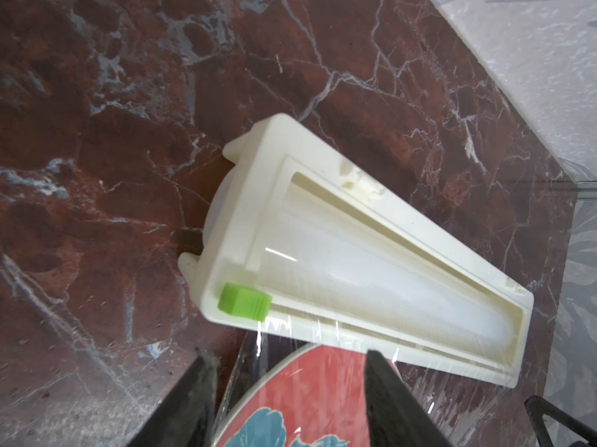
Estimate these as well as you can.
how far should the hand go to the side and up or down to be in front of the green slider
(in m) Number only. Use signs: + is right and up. (-0.019, 0.004)
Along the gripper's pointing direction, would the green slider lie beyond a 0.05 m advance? Nope
